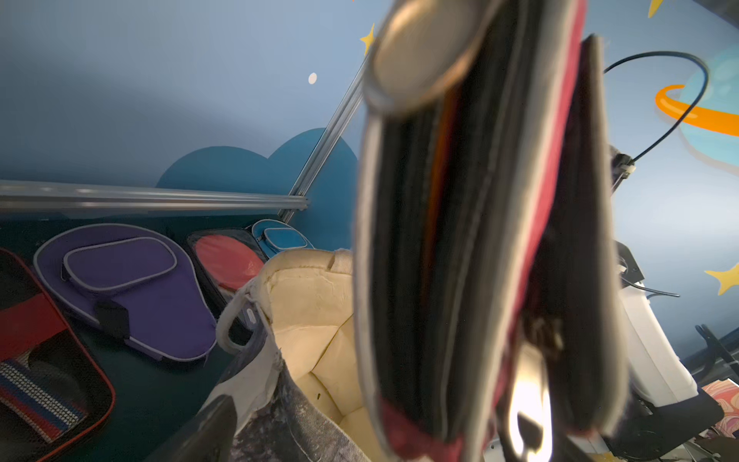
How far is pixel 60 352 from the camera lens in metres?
0.303

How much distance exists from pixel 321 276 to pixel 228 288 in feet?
0.880

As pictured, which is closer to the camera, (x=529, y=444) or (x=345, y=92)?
(x=529, y=444)

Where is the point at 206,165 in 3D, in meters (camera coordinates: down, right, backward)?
(-0.168, -0.356, -0.578)

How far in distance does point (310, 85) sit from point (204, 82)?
239mm

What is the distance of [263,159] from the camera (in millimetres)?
681

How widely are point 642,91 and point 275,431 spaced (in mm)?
807

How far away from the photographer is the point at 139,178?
0.495 m

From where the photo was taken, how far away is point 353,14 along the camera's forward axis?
0.580 meters

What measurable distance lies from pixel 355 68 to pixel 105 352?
0.751 meters

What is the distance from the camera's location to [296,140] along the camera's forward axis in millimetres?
719

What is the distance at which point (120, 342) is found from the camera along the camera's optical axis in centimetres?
35.6

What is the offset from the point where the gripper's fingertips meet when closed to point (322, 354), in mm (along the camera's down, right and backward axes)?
(146, -83, -405)

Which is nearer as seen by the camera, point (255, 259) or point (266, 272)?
point (266, 272)

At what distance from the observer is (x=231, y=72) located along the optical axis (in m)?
0.491

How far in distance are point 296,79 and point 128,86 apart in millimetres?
312

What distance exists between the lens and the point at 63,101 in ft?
1.172

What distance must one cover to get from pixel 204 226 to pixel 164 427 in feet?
1.263

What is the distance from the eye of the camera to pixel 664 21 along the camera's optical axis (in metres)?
0.489

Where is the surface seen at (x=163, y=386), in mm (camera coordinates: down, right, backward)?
(183, -281, -357)

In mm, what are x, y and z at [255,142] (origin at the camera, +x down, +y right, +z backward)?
(-234, -267, -627)

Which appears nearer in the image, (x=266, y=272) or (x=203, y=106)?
(x=266, y=272)

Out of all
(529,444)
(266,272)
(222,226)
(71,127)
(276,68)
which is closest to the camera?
(529,444)

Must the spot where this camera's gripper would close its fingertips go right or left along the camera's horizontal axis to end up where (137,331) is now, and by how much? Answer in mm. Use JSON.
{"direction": "left", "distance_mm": 328}

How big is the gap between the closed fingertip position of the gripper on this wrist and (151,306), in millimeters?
457

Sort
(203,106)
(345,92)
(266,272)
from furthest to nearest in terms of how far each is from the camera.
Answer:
(345,92) → (203,106) → (266,272)

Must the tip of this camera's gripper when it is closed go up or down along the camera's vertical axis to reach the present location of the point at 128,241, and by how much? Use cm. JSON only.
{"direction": "up", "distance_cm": 5.8}
